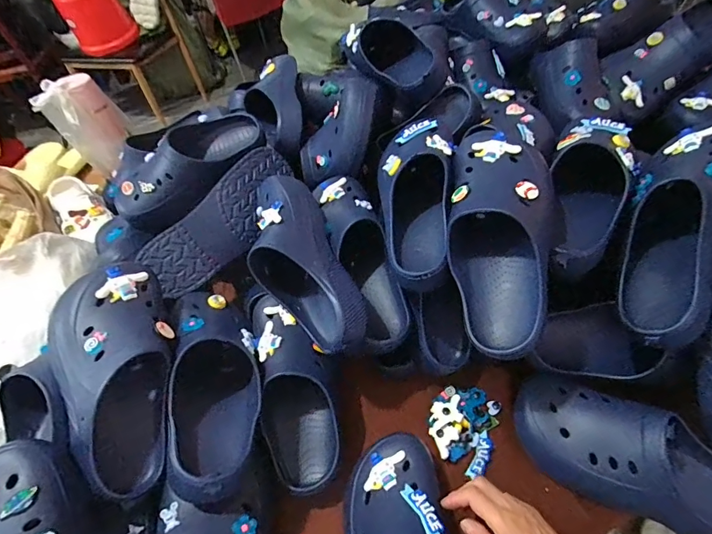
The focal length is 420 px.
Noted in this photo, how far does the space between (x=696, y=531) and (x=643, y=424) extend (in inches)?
4.80

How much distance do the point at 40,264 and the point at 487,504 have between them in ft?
2.08

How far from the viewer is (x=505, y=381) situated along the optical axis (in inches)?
23.74

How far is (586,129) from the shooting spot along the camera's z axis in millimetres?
581

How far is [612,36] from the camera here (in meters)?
0.92

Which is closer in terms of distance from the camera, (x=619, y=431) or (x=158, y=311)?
(x=619, y=431)

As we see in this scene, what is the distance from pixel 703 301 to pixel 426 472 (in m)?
0.38

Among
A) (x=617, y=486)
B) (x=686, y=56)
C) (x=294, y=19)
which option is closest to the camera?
(x=617, y=486)

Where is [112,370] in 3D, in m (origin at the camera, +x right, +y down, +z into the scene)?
(-0.254, 0.108, 0.452)

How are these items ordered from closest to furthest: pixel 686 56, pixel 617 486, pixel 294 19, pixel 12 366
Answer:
pixel 617 486 → pixel 12 366 → pixel 686 56 → pixel 294 19

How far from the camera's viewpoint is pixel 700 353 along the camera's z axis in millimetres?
482

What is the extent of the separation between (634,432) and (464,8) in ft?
2.81

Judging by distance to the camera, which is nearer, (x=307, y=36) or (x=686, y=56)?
(x=686, y=56)

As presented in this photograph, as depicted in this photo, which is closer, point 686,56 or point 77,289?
point 77,289

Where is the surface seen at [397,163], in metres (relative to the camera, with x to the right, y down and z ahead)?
(0.058, -0.141, 0.567)

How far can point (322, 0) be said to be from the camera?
4.785 feet

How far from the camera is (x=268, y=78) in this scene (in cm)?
79.6

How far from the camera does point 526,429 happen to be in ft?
1.71

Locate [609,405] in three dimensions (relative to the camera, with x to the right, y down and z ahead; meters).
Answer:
(0.311, 0.170, 0.492)

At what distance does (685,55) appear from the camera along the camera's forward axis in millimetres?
728

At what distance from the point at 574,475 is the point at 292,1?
1665 mm

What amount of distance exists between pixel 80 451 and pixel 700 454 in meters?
0.68

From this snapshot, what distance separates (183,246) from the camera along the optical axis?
0.62 metres
